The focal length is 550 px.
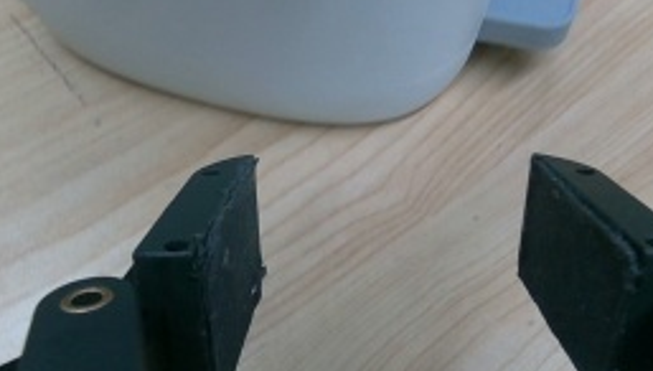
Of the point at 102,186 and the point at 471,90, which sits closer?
the point at 102,186

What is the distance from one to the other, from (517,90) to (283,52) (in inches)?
3.84

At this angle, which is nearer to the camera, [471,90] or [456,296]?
[456,296]

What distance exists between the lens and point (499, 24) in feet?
0.65

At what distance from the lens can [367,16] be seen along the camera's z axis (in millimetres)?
165

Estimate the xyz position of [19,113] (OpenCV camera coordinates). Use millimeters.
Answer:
(-109, -26, 204)

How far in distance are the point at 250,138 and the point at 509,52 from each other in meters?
0.11

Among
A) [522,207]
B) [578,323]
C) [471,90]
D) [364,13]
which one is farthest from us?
[471,90]

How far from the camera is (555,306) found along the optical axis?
0.09m

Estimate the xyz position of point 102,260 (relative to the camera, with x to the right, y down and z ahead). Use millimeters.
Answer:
(-68, 23, 171)

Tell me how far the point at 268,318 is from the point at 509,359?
7.2 centimetres

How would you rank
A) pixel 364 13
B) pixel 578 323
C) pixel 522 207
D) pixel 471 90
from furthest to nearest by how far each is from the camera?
1. pixel 471 90
2. pixel 522 207
3. pixel 364 13
4. pixel 578 323

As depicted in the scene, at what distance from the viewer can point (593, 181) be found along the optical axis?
86 mm

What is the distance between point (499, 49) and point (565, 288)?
165mm

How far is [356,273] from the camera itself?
0.561 feet

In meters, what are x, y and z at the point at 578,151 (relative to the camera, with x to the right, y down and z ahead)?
(0.093, -0.013, 0.200)

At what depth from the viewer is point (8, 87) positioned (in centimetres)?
21.0

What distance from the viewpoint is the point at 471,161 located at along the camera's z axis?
7.73 inches

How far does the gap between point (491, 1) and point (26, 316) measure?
0.604 ft

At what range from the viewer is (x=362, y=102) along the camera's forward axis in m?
0.19

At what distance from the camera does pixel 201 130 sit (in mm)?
201

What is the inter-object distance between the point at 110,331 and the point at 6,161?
0.15 meters

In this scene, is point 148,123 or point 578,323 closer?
point 578,323
